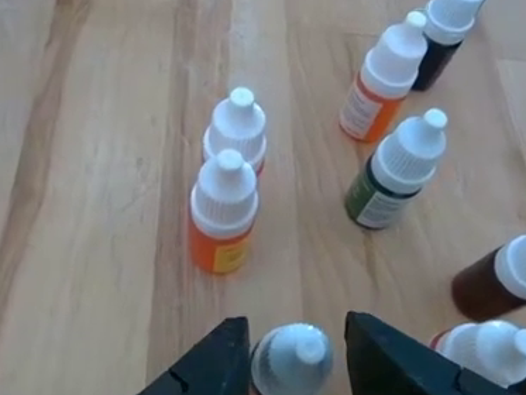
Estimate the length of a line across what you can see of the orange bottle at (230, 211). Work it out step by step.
True span ≈ 1.8 cm
Edges: (189, 211), (257, 211)
Span in the image = 257 - 189 = 68 px
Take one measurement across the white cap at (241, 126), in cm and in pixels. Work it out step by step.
True span ≈ 1.4 cm
Edges: (211, 120), (263, 132)
Span in the image = √((263 - 211)² + (132 - 120)²) = 53 px
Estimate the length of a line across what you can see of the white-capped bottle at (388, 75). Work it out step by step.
True span ≈ 1.7 cm
Edges: (364, 64), (411, 87)
Span in the image = √((411 - 364)² + (87 - 64)²) = 52 px
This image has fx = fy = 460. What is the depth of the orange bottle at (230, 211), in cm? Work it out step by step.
Depth = focal length × true span / span in the image = 460 × 1.8 / 68 = 12.2 cm
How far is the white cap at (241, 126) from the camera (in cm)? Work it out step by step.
Depth = focal length × true span / span in the image = 460 × 1.4 / 53 = 12.2 cm
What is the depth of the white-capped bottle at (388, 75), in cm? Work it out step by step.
Depth = focal length × true span / span in the image = 460 × 1.7 / 52 = 15.0 cm
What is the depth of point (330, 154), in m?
0.173
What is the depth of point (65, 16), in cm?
18.3
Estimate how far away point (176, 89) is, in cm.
17.5
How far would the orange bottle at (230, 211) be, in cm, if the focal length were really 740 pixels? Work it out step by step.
Depth = focal length × true span / span in the image = 740 × 1.8 / 68 = 19.6 cm
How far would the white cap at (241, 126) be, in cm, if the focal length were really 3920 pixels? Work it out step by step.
Depth = focal length × true span / span in the image = 3920 × 1.4 / 53 = 103.5 cm
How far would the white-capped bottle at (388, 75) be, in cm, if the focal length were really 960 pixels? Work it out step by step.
Depth = focal length × true span / span in the image = 960 × 1.7 / 52 = 31.4 cm
